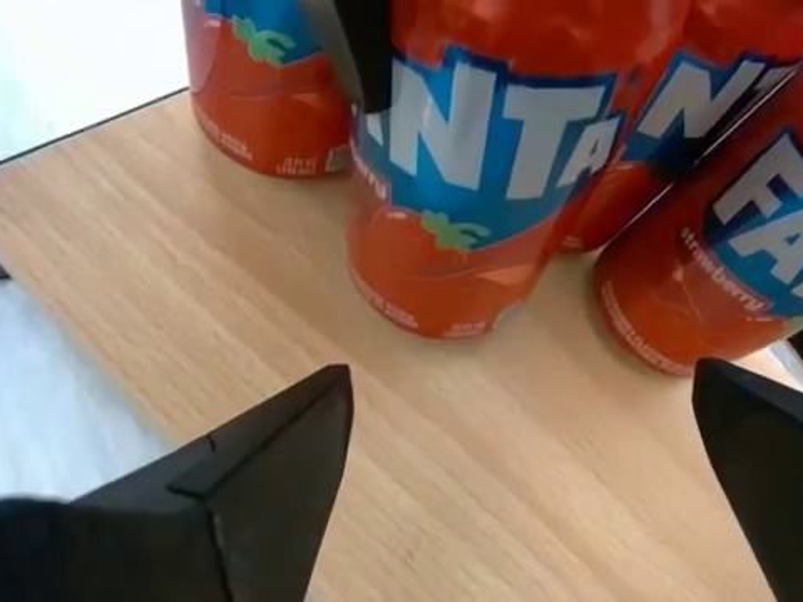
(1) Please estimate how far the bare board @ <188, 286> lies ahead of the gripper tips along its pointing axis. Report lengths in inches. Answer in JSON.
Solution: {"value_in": 2.5}
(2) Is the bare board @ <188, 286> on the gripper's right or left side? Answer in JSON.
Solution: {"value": "left"}
